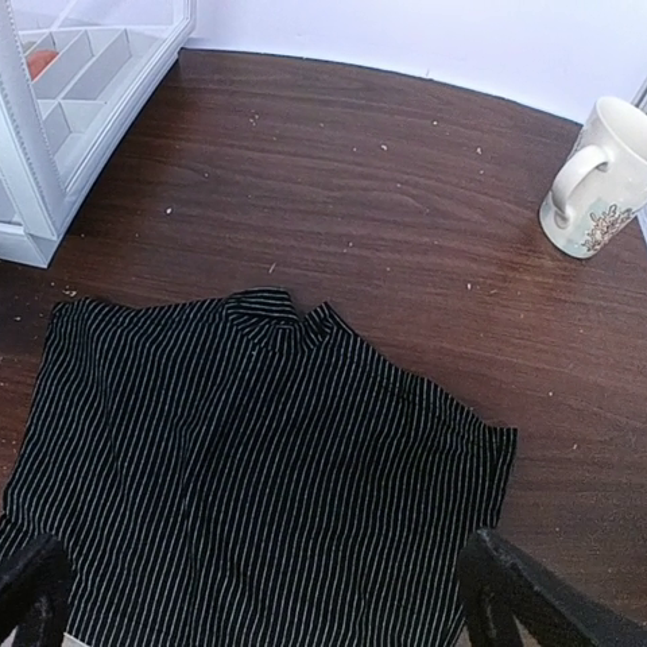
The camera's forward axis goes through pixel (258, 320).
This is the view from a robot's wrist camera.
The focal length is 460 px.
Relative to the point where the closed fingertips meet, find the position of the mug along the camera axes x forward, y right, z down. Give the answer in millimetres. 167, 280, -179
